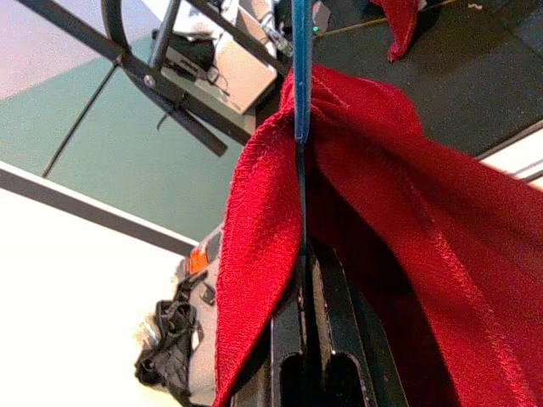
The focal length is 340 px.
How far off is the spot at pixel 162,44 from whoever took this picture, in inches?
17.2 in
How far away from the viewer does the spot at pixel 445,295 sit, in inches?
3.3 in
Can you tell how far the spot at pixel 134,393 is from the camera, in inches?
37.7 in
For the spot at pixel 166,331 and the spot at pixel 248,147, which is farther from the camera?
The spot at pixel 166,331
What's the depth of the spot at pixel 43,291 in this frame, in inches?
36.7 in
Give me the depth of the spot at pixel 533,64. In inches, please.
35.7 in
